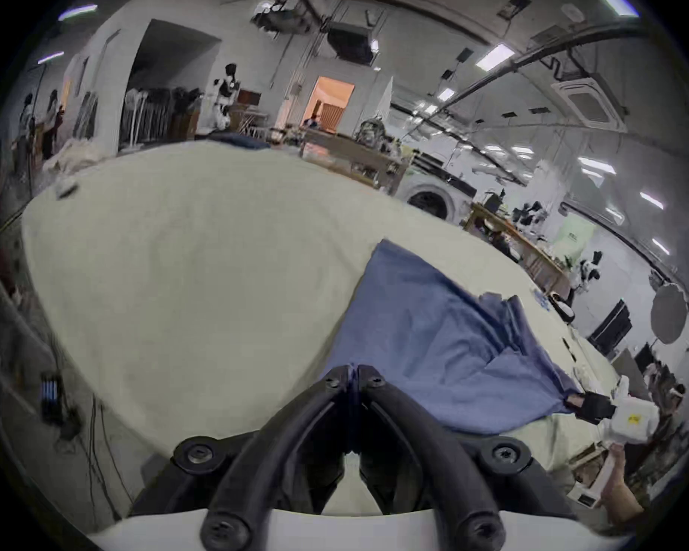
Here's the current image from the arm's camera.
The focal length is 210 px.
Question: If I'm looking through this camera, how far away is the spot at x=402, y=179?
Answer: Approximately 1458 millimeters.

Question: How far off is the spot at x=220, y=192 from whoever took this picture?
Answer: Approximately 397 millimeters.

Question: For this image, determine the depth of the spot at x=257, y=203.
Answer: Approximately 416 millimeters.

